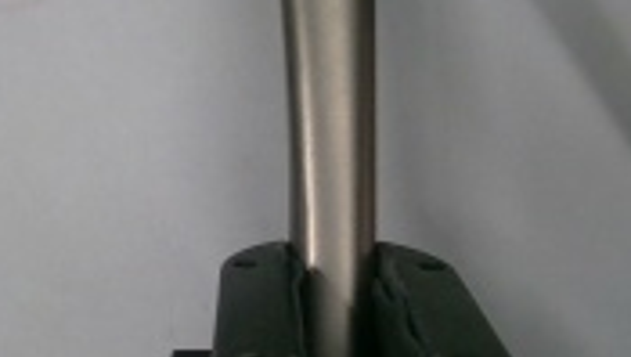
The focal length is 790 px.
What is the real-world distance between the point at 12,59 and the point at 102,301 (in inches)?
1.83

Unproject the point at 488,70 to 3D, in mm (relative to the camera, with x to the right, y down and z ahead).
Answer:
(29, -18, 139)

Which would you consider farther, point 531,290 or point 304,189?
point 531,290

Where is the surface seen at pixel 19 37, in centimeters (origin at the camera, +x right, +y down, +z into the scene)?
(-5.3, -2.5, 13.9)

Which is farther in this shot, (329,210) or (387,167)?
(387,167)

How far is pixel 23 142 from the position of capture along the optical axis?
13.6 cm

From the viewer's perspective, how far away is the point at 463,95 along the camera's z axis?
0.452 ft

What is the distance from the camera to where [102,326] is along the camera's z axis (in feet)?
0.43

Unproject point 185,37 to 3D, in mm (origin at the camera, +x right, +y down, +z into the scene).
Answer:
(-23, -25, 139)

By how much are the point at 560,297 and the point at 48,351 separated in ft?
0.28

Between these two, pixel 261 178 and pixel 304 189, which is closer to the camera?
pixel 304 189

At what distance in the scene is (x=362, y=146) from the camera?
8.8 centimetres

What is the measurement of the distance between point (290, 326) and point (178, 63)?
72 millimetres

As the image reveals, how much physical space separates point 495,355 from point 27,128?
96 mm

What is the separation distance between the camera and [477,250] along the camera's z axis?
0.13 meters

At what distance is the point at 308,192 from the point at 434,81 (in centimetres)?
5.7

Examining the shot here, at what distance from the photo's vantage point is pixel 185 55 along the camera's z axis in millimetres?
139

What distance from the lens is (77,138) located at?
0.14 metres

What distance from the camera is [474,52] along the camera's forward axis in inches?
5.47

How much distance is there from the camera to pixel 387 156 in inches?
5.35

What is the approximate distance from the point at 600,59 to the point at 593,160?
0.68 inches
